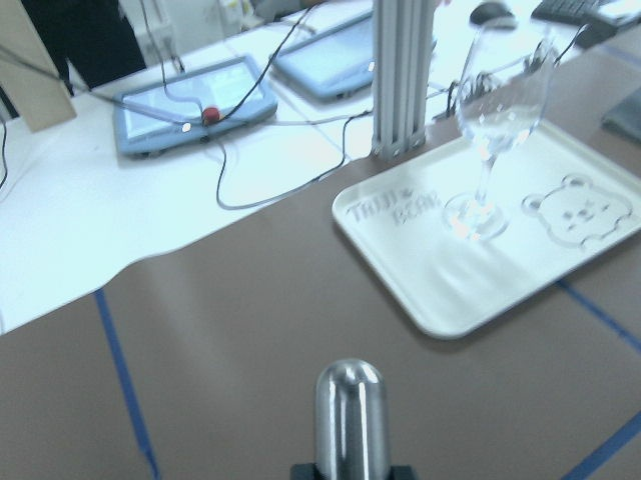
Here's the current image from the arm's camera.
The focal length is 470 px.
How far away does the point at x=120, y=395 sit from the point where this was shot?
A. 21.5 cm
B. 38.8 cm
B
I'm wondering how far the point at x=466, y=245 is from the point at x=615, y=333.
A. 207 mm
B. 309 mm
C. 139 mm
C
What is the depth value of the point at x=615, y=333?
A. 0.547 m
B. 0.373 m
B
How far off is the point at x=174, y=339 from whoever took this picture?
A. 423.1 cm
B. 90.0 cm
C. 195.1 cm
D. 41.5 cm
D
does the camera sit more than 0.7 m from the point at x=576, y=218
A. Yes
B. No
B
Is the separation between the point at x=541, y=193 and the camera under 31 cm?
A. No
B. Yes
A
